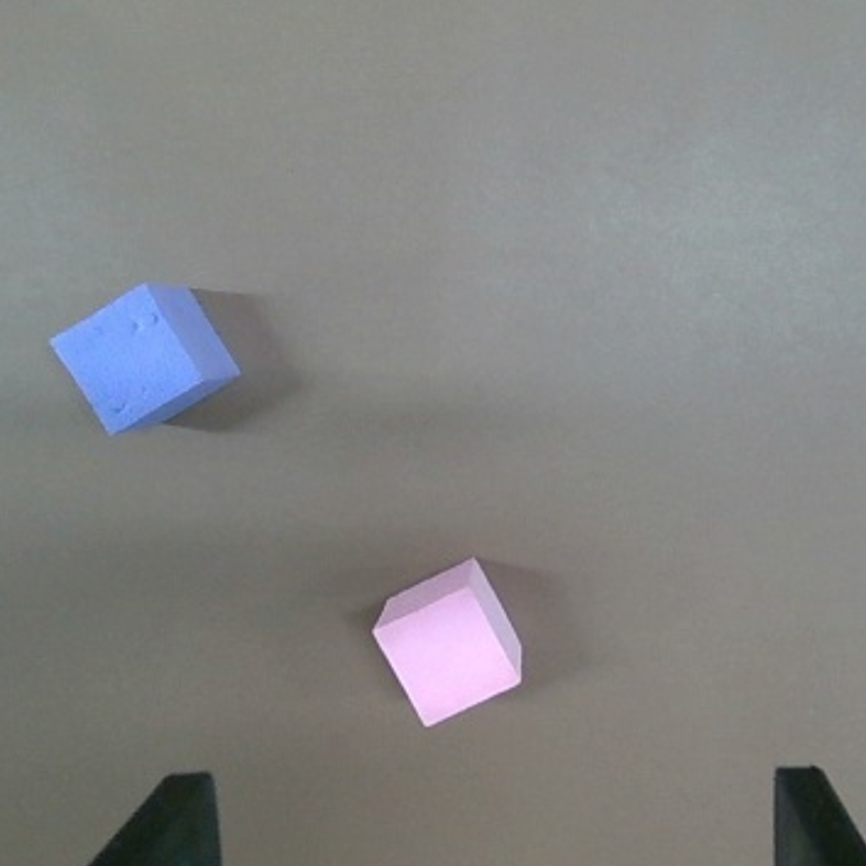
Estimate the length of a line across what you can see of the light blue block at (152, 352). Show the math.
Real size ≈ 7.7 cm
Opposite edges: (84, 395), (207, 319)
Apparent size = √((207 - 84)² + (395 - 319)²) = 145 px
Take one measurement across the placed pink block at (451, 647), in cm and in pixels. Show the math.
Real size ≈ 7.2 cm
Opposite edges: (421, 586), (479, 702)
Apparent size = √((479 - 421)² + (702 - 586)²) = 130 px
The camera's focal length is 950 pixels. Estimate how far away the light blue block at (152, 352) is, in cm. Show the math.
Depth = focal length · real size / apparent size = 950 · 7.7 / 145 = 50.4 cm
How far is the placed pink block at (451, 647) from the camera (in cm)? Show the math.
Depth = focal length · real size / apparent size = 950 · 7.2 / 130 = 52.6 cm
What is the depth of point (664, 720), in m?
0.581
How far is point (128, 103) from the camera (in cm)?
53.4
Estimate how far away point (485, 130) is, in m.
0.534
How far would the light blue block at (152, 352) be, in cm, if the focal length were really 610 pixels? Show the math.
Depth = focal length · real size / apparent size = 610 · 7.7 / 145 = 32.4 cm
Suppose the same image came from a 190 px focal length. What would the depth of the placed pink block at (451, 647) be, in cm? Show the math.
Depth = focal length · real size / apparent size = 190 · 7.2 / 130 = 10.5 cm
